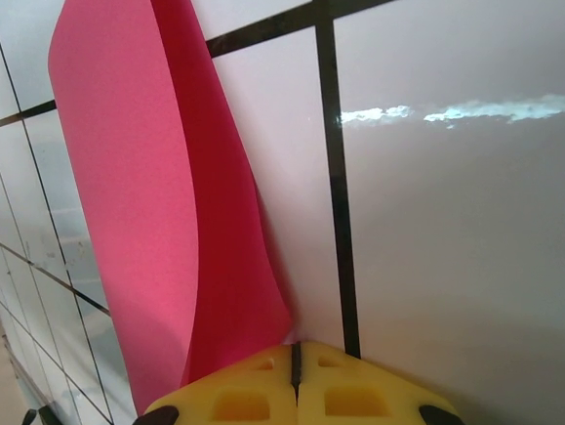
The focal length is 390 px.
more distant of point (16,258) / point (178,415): point (16,258)
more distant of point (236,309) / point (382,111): point (236,309)
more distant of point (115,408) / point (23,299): point (23,299)
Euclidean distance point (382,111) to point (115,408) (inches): 10
